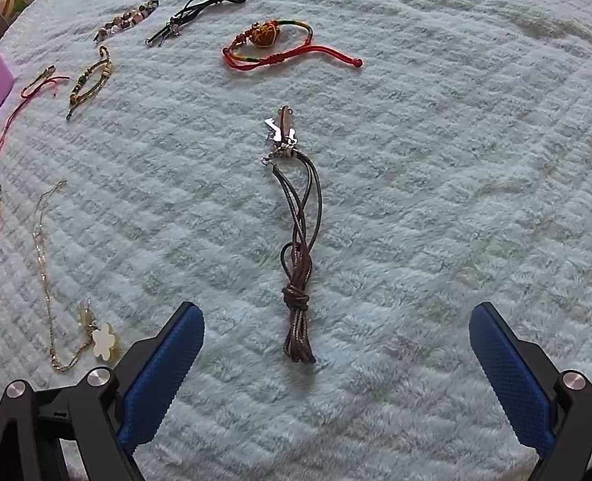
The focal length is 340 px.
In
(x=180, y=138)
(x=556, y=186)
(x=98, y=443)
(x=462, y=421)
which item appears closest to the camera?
(x=98, y=443)

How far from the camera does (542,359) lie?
0.070 metres

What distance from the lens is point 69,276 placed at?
17.1 centimetres

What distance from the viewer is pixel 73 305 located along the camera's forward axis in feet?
0.539

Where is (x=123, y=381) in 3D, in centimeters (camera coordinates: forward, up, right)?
(7.5, -3.7, -4.6)

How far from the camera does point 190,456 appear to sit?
0.417 feet

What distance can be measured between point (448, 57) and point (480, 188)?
0.108 m

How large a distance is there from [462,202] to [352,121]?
0.075 meters

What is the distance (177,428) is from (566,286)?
19.6 cm

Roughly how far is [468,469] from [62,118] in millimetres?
373

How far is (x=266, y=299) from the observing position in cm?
14.8

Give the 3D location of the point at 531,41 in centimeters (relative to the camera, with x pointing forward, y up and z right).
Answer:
(18.7, 16.2, 18.7)

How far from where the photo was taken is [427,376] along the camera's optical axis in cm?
12.4

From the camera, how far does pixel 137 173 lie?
0.189 meters

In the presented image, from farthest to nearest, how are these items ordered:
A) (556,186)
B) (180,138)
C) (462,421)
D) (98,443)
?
(180,138) → (556,186) → (462,421) → (98,443)

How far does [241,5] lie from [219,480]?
0.347m

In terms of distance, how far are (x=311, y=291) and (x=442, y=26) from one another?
0.718ft

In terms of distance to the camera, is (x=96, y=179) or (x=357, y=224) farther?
(x=96, y=179)

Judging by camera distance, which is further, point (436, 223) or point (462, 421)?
point (436, 223)

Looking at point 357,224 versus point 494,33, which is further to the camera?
point 494,33

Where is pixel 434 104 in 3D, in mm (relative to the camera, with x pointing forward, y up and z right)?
(174, 80, 80)

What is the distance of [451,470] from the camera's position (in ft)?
0.350

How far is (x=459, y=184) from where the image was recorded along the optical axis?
0.153m
